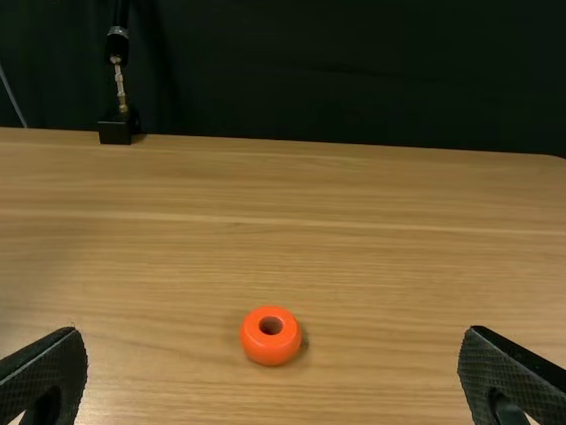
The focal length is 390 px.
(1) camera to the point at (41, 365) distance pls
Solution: 3 in or so.
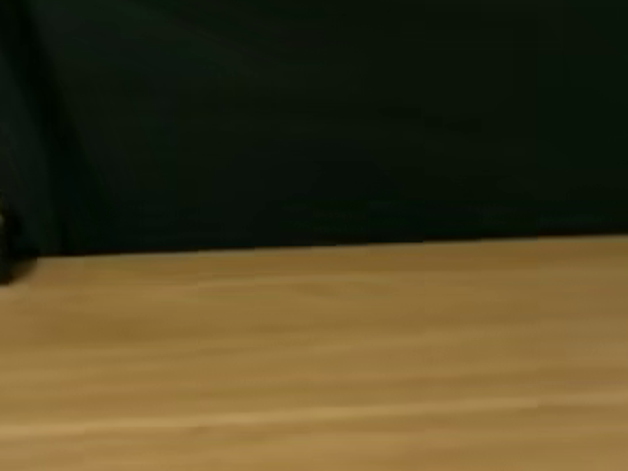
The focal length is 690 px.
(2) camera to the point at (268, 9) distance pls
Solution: 25 in or so.
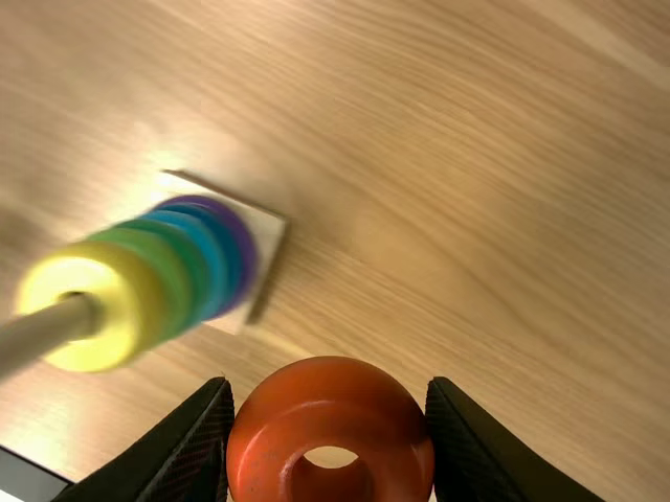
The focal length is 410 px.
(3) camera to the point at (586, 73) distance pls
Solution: 10 in or so.
